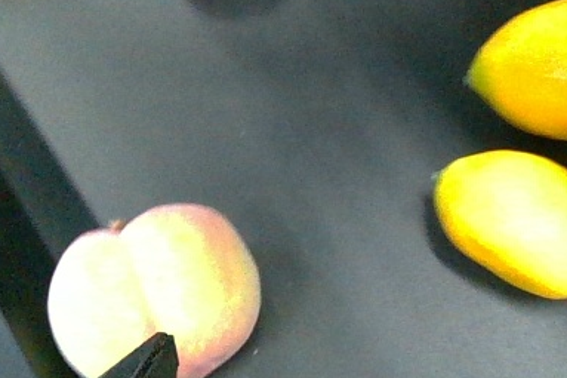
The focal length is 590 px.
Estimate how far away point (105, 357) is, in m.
0.214
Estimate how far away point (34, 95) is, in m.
0.336
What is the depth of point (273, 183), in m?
0.311
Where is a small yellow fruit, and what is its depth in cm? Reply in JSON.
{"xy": [514, 209], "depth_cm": 24.9}
